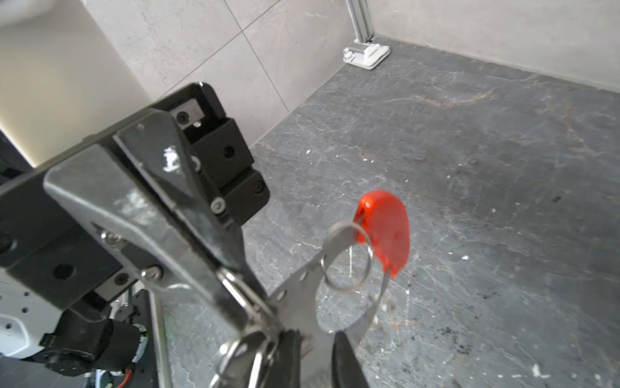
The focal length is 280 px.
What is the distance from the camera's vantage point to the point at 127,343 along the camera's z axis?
0.44 metres

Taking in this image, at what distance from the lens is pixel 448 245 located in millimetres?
345

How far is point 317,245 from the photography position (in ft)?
1.41

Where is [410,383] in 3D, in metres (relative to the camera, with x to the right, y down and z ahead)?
(0.105, 0.182, 0.289)

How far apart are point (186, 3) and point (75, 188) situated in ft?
1.93

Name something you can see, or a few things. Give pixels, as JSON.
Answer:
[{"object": "flat metal band", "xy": [304, 301]}, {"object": "small silver ring", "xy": [347, 255]}]

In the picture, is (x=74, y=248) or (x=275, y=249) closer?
(x=74, y=248)

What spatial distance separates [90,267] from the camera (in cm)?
11.8

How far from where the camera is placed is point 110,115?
121mm

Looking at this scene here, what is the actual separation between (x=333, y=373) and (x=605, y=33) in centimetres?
51.8

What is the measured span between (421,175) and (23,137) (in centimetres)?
41.5

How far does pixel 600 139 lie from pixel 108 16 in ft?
2.52

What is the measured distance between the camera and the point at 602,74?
0.37 metres

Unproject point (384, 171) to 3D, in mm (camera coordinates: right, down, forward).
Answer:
(121, -34, 449)

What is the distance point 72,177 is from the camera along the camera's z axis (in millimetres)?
92

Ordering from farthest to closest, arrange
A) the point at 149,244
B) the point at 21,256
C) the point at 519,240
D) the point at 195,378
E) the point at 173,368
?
the point at 173,368
the point at 195,378
the point at 519,240
the point at 21,256
the point at 149,244

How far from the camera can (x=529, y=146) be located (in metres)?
0.36

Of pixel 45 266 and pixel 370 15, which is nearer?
pixel 45 266
